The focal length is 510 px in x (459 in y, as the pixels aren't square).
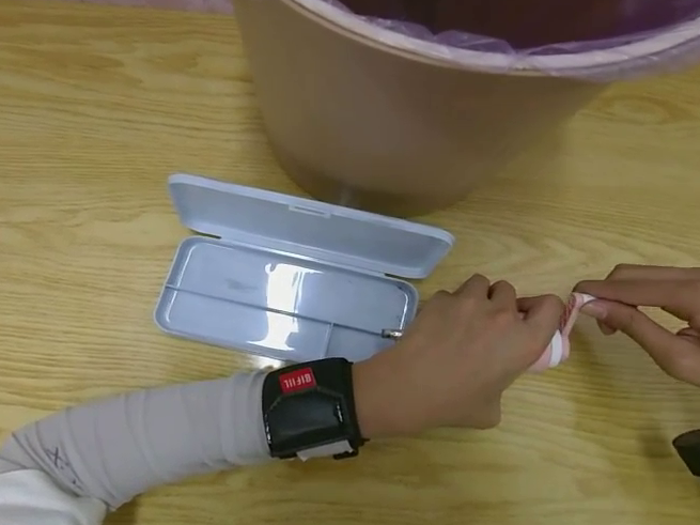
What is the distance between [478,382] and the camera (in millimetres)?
321

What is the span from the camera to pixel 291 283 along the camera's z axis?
42.2cm

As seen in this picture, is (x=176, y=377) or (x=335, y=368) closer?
(x=335, y=368)

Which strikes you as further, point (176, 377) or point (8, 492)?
point (176, 377)

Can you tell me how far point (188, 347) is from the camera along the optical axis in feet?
1.350

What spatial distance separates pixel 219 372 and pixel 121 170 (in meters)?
0.212

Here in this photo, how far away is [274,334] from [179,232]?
12.6cm

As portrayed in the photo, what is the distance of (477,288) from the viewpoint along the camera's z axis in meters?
0.371

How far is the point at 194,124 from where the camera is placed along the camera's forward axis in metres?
0.454

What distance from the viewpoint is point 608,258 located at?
0.466 metres

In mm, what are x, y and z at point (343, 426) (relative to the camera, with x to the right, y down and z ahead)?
(-4, 101, 299)

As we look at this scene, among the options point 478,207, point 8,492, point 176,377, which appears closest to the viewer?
point 8,492

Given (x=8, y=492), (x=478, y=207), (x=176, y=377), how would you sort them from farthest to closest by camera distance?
(x=478, y=207) > (x=176, y=377) > (x=8, y=492)

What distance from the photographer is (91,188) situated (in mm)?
434

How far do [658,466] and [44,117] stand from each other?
23.81 inches

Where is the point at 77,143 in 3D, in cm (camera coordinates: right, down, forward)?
(-24.4, -11.8, 44.1)

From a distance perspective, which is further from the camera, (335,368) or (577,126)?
(577,126)

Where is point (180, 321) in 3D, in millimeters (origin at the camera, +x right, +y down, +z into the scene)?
(-136, 51, 410)

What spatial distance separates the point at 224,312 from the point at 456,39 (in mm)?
311

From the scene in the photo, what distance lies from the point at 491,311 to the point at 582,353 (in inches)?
6.33

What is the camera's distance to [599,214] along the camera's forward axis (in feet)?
1.563

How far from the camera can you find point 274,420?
1.002 ft

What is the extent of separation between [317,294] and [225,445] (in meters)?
0.151
